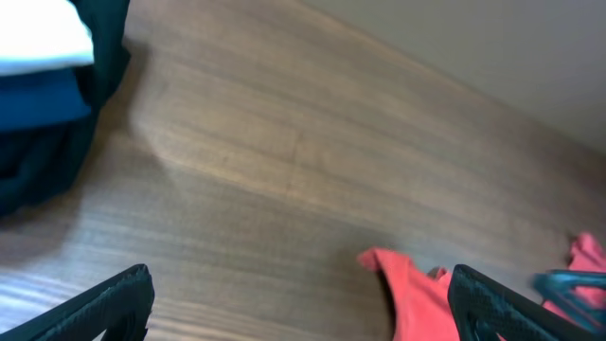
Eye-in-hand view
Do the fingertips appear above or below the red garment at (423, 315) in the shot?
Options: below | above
above
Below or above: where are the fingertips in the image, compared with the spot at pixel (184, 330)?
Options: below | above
above
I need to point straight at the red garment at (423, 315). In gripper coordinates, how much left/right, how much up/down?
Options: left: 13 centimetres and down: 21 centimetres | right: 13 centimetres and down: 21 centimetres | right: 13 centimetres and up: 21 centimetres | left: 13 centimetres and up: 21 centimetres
right: 13 centimetres and down: 21 centimetres
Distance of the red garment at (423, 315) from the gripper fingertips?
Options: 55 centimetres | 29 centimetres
29 centimetres
